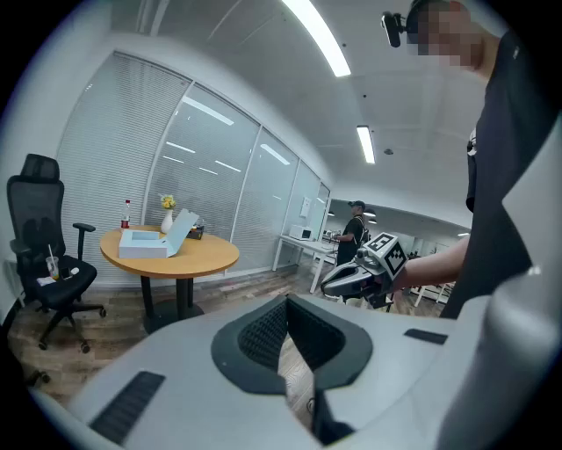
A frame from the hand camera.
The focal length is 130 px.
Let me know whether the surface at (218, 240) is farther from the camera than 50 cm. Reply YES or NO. YES
